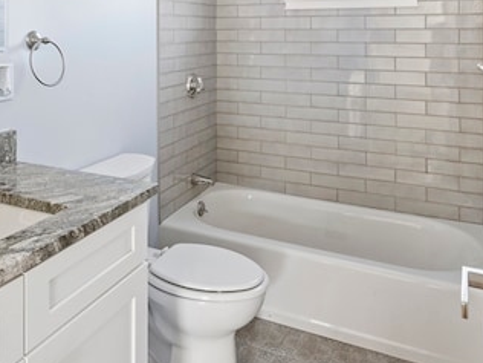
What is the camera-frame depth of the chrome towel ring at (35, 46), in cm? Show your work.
Edge pixels: (37, 31), (46, 87)
Real size across the view ≈ 21.0 cm
Size in the image = √((46 − 37)² + (87 − 31)²) = 57 px
Focal length ≈ 550 px
Depth = focal length × real size / size in the image = 550 × 21.0 / 57 = 202.6 cm
